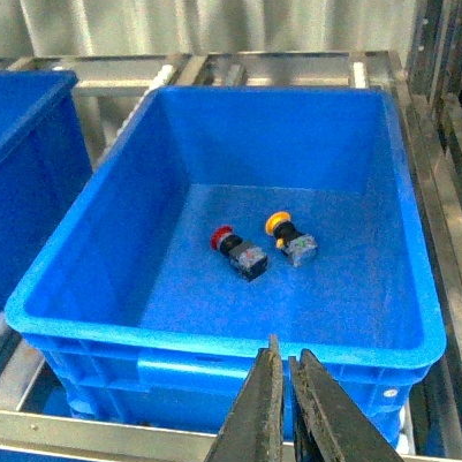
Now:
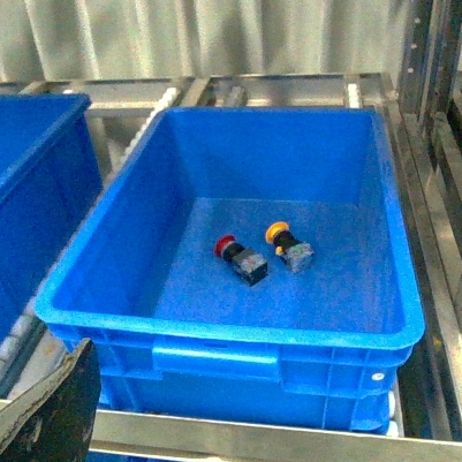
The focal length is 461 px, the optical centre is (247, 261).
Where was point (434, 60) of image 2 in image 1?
[447, 38]
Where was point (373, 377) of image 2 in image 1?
[385, 393]
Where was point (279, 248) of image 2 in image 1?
[280, 240]
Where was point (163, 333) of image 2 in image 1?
[149, 346]
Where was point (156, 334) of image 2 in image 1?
[141, 347]
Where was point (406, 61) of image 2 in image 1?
[416, 38]
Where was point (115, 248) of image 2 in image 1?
[101, 241]
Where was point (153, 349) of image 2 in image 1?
[139, 362]
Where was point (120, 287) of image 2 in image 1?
[107, 283]
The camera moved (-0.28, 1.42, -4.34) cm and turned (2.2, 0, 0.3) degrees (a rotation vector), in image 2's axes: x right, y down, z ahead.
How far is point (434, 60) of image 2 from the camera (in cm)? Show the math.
In image 1: (447, 38)
Lens distortion: small
Without the rotation = (447, 38) rotated by (-2.2, 0, -0.3) degrees = (442, 58)
Shift in x = 442 - 434 = 8 px, too small to triangulate
Depth by eye ≈ 94.3 cm
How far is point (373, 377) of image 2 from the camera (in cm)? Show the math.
In image 1: (385, 393)
Lens distortion: small
Without the rotation = (385, 393) rotated by (-2.2, 0, -0.3) degrees = (387, 412)
Shift in y = 412 - 377 = 35 px
Pixels from centre = 412 - 261 = 151 px
Depth = (focal length × move down - pixels from centre × move ahead) / shift = (461 × 1.42 - 151 × (-4.34)) / 35 = (654.62 - (-655.34)) / 35 = 1309.96 / 35 = 37.4 cm
